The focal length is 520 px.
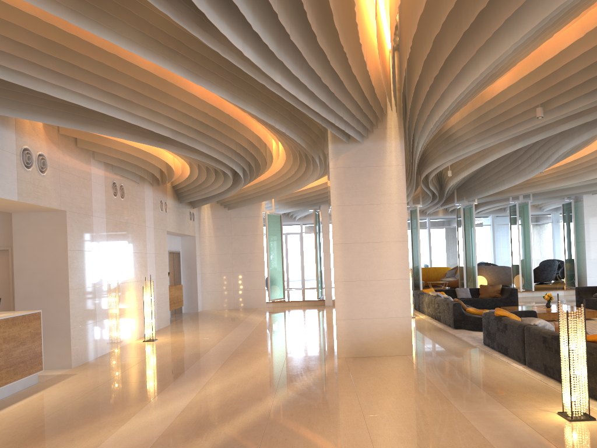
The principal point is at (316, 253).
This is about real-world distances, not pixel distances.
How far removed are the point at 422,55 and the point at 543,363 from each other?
4.13 m

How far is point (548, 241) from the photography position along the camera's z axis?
25826 mm

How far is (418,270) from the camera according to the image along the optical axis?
1868cm

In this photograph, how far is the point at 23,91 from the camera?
6138mm

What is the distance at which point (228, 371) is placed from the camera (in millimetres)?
7763

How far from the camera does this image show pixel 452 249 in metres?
25.8

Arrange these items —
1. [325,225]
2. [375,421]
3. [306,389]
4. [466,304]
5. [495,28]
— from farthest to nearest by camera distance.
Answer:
[325,225] > [466,304] > [306,389] > [375,421] > [495,28]

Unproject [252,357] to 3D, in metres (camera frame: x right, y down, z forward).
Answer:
(-1.09, 1.77, 8.88)

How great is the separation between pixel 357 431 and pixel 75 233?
20.7 ft

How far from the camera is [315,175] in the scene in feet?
39.5

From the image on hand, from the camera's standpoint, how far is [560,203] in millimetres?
22323

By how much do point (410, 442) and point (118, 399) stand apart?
12.3 ft

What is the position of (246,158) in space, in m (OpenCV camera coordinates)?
(-1.38, -1.89, 10.25)

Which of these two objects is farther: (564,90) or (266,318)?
(266,318)

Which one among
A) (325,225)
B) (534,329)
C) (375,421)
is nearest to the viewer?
(375,421)

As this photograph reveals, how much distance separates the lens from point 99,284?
970cm

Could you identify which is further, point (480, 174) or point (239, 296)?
point (239, 296)

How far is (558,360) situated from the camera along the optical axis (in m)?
6.24

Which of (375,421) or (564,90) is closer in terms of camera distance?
(375,421)

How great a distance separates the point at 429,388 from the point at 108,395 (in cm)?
406

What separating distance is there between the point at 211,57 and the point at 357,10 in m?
1.57

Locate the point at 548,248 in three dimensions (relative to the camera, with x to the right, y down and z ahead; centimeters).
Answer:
(1161, -28, 2582)

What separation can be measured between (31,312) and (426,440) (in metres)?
5.80
